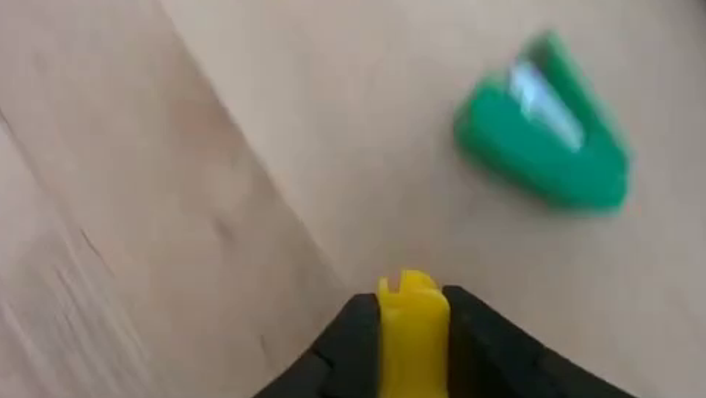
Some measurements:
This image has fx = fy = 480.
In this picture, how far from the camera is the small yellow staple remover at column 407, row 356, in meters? about 0.091 m
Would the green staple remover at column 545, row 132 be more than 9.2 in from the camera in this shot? no
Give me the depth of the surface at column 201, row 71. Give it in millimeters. about 114 mm
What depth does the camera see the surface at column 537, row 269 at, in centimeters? about 11.1 cm
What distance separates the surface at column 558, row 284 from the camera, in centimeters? about 11.1 cm
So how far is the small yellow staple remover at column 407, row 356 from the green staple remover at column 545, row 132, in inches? about 2.1 in
